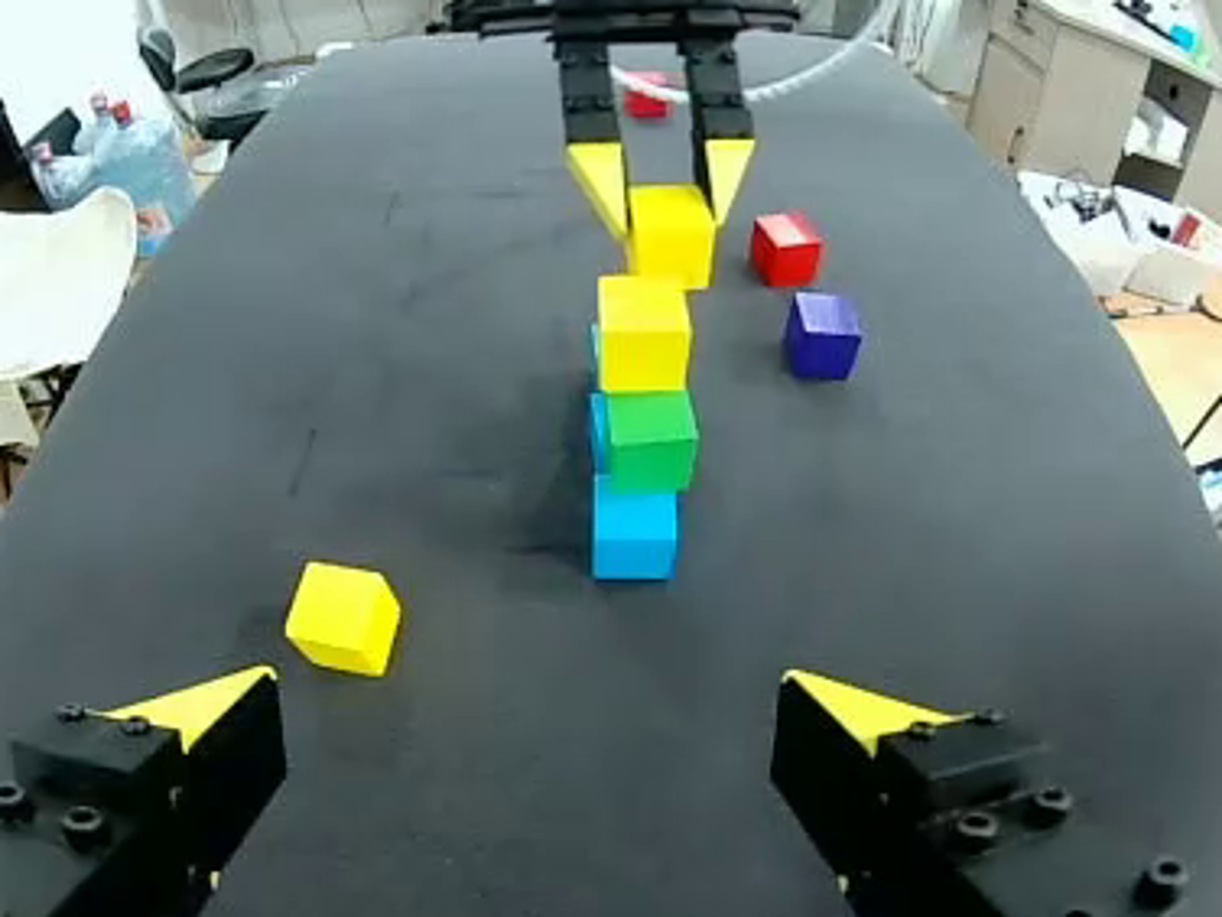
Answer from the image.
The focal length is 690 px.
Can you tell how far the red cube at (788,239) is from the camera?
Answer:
Roughly 353 mm from the viewpoint.
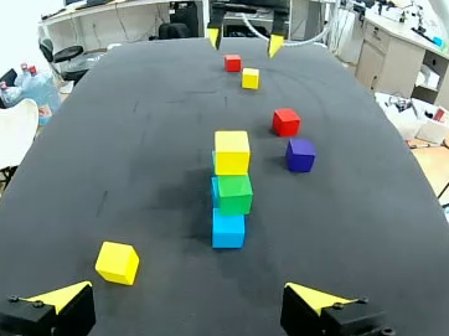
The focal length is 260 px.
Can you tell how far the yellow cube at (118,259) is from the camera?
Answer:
Roughly 232 mm from the viewpoint.
